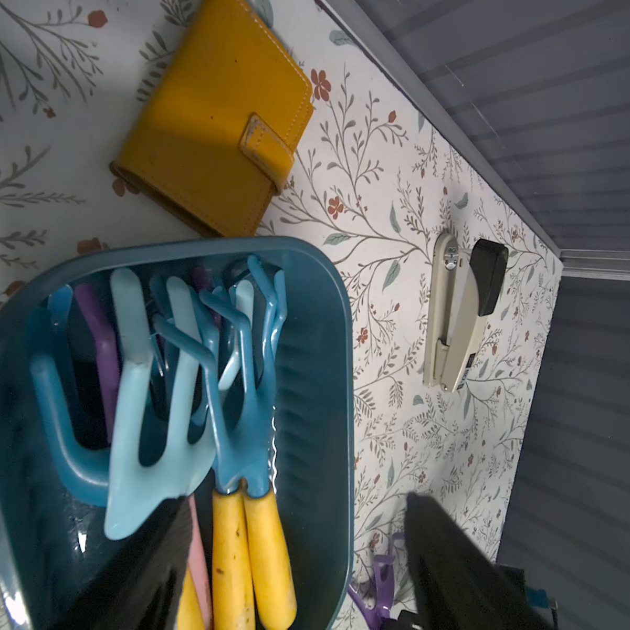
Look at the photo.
Depth reading at the storage box located at [335, 382], in cm? Round it. Write numbers in words.
Twenty-one centimetres
Test item: indicate whether the storage box located at [335, 382] is located left or right of the gripper.
Right
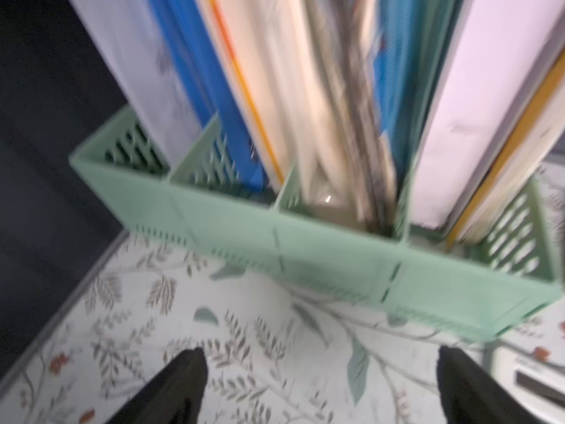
Depth reading at the mint file organiser located at [307, 251], in cm? Round it. Write numbers in words.
Nineteen centimetres
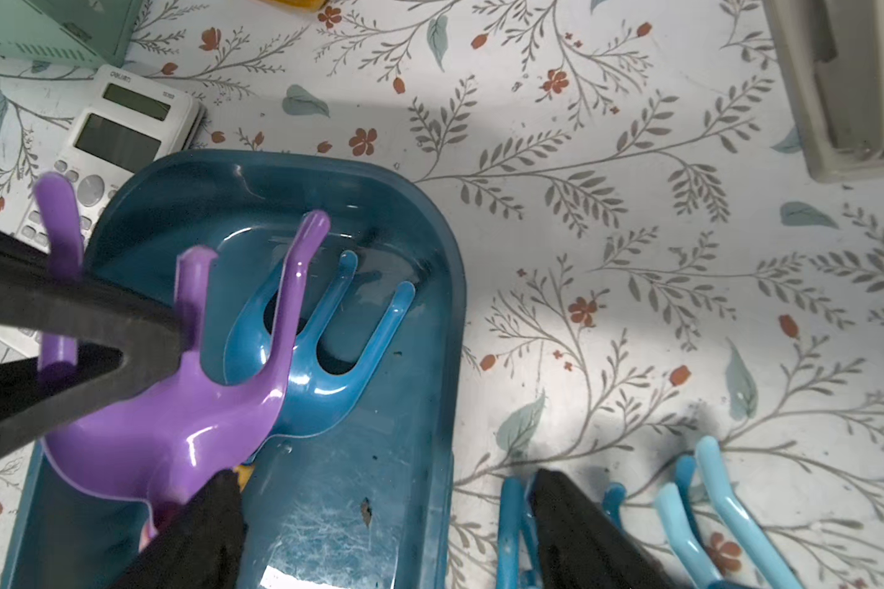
Depth reading at the loose rakes located at [744, 524], in cm? Round it. Write numbers in words.
Seventeen centimetres
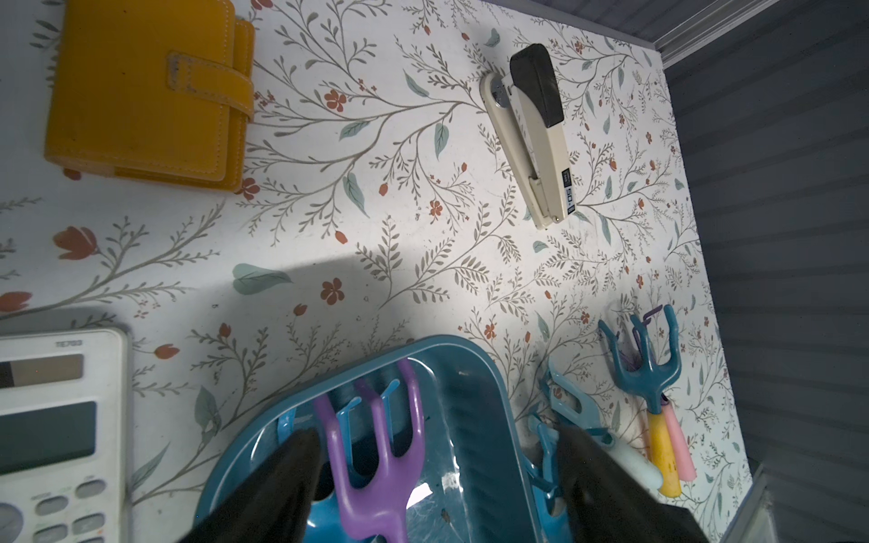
Depth reading at the yellow wallet, in cm? Round it. Write numbers in words.
Fifteen centimetres
